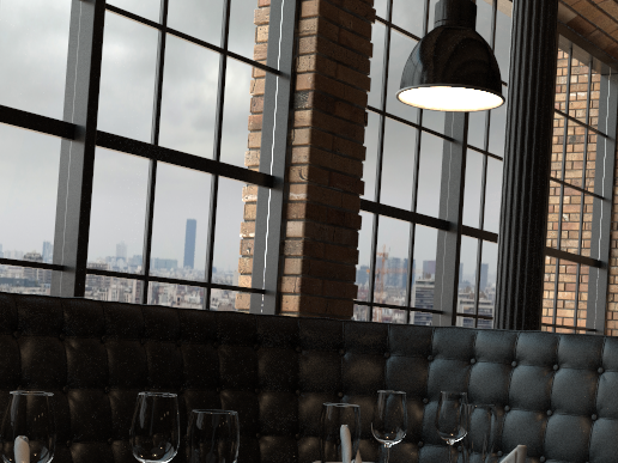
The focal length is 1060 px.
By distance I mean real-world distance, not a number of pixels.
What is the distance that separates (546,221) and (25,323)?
16.1 feet

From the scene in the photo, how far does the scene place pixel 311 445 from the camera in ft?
13.5

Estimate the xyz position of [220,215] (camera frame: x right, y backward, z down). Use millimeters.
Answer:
(-404, -4944, -69)

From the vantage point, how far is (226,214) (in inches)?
196

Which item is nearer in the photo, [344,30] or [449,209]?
[344,30]

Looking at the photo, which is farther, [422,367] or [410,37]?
[410,37]

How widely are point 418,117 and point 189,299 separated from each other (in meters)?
2.17

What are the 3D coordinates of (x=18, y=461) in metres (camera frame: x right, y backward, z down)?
(-0.48, -1.75, 0.38)

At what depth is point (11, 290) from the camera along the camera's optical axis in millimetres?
4027

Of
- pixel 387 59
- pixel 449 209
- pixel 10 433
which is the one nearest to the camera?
pixel 10 433

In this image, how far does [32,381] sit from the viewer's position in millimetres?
3352

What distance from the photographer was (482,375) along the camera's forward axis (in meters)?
4.08

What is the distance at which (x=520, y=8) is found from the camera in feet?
15.4

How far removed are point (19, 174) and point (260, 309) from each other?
1.50m

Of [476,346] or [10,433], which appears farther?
[476,346]

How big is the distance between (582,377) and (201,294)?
182 centimetres

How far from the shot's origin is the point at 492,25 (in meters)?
7.05

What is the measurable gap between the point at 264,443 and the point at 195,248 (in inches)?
43.6

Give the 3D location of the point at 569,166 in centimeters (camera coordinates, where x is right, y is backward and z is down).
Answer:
(198, -803, -49)

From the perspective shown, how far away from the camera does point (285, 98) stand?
5.24 metres

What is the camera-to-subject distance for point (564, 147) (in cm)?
795

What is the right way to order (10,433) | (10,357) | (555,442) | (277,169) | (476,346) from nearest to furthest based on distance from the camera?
1. (10,433)
2. (10,357)
3. (555,442)
4. (476,346)
5. (277,169)

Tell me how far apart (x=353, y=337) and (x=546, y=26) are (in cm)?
163
